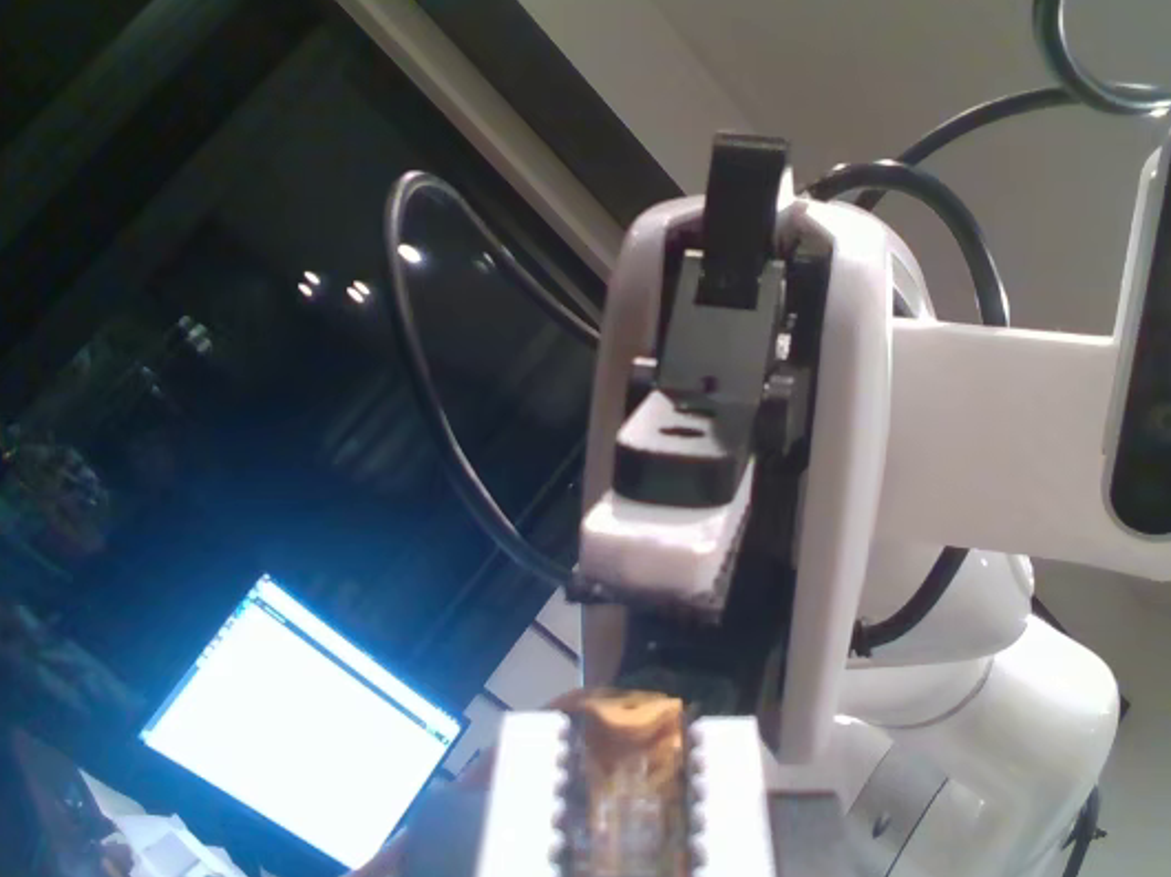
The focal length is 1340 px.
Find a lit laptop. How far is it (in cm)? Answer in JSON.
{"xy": [306, 727], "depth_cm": 203.5}
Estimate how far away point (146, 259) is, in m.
2.329
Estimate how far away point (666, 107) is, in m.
2.485
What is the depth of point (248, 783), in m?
2.006
